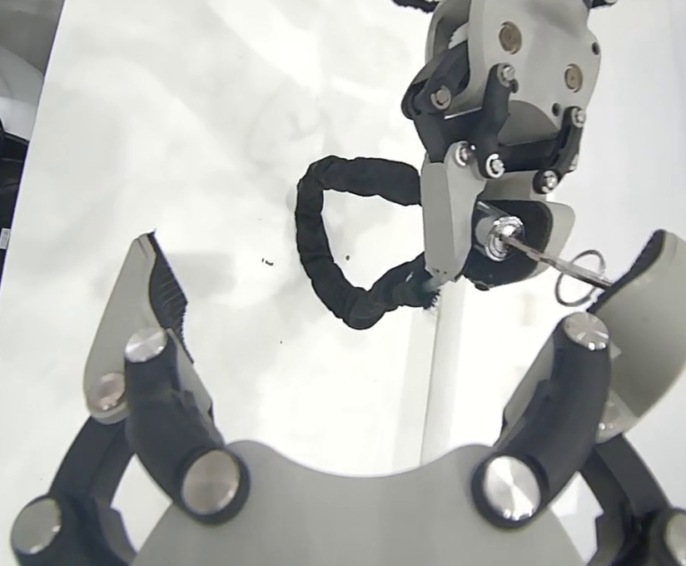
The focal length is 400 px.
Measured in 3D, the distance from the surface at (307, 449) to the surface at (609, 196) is 158.2 cm.
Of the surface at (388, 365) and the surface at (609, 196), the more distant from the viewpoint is the surface at (609, 196).
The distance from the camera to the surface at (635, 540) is 6.8 cm.
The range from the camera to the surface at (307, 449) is 42.2 cm.
